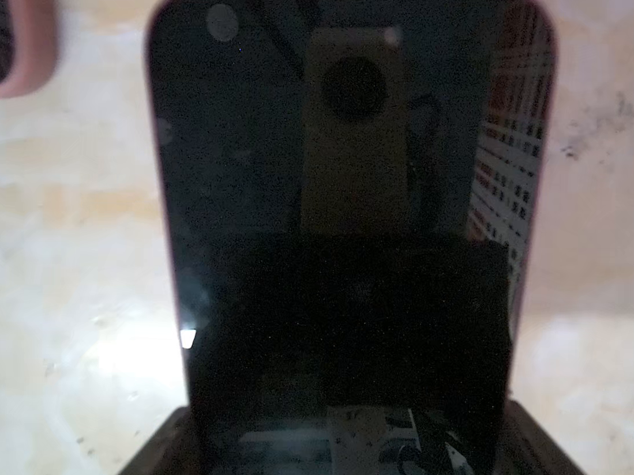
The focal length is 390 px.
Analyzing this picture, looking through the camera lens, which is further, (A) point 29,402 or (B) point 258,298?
(A) point 29,402

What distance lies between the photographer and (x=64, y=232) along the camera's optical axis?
12.5 centimetres

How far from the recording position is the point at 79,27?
106mm

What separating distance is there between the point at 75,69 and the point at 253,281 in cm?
8.2

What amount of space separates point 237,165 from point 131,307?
0.082m

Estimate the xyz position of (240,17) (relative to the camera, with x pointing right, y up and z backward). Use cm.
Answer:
(-1.2, 3.3, -6.2)

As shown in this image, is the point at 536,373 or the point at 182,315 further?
the point at 536,373

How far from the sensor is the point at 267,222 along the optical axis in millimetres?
72

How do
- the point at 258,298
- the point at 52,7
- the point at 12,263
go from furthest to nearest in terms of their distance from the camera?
1. the point at 12,263
2. the point at 52,7
3. the point at 258,298

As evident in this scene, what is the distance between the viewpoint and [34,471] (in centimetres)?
15.4

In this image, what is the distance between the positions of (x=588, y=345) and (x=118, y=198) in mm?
149

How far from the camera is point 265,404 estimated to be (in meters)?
0.085

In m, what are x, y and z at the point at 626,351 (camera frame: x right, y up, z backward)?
(0.097, -0.033, -0.115)

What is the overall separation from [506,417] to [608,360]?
57 mm

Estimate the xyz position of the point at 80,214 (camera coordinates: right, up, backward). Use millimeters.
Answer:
(-71, 7, -122)

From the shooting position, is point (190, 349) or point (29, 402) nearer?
point (190, 349)

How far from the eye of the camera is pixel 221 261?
7.6 cm

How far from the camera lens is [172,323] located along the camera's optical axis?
0.130 metres

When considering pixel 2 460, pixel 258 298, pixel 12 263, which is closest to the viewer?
pixel 258 298

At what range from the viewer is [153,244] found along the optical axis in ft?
0.402

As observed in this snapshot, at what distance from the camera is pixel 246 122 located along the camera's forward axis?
0.221 ft

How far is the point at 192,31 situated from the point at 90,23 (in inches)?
2.45

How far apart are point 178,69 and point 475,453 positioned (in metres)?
0.094
